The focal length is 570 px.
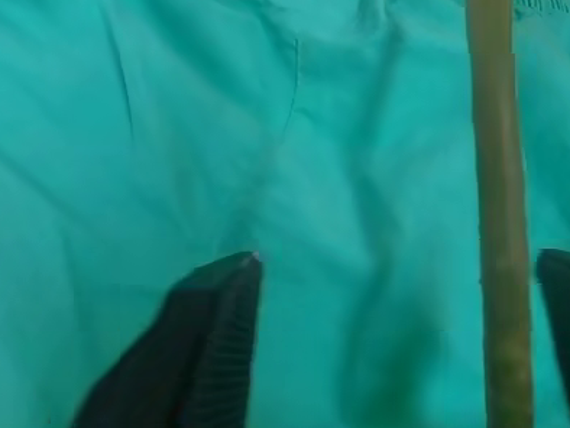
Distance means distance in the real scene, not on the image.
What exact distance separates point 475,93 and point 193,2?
0.361 ft

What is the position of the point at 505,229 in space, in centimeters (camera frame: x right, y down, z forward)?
(3.7, 0.3, 9.3)

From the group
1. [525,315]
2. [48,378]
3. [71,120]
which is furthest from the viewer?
[71,120]

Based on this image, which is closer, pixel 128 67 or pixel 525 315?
pixel 525 315

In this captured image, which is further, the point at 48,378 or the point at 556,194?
the point at 556,194

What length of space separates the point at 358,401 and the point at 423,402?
0.59 inches

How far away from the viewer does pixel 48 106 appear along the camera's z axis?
15.2 cm

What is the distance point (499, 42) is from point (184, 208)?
0.08 meters

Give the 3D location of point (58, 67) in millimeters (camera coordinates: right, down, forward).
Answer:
(-59, -39, 157)

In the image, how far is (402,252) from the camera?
0.468 ft

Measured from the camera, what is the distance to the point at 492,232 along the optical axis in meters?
0.10

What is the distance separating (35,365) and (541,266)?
0.336 ft

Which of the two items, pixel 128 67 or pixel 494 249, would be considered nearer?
pixel 494 249

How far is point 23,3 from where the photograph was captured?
0.17 m

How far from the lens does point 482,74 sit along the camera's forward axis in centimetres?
9.7

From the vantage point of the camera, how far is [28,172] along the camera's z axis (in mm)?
143

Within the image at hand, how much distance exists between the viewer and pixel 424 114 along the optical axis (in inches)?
6.33

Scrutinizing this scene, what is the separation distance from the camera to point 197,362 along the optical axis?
0.07 meters

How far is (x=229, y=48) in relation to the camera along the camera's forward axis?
17.4cm

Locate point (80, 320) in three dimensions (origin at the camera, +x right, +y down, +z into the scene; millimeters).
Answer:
(-44, 23, 129)

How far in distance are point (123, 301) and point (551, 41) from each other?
172mm

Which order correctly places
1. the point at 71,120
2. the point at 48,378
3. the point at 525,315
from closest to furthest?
the point at 525,315 → the point at 48,378 → the point at 71,120

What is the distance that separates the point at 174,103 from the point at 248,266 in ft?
0.22
